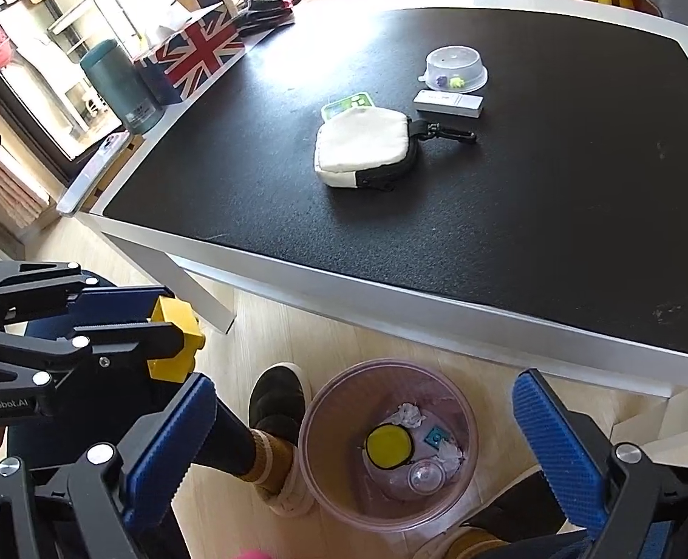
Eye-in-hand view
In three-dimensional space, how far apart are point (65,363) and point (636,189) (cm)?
Approximately 33cm.
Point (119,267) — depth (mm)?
The depth is 1081mm.
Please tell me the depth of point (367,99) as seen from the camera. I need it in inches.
12in, roughly.
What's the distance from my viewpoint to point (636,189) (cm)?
Approximately 19cm.
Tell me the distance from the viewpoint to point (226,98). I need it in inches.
Roughly 17in.
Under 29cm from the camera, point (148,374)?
Yes.
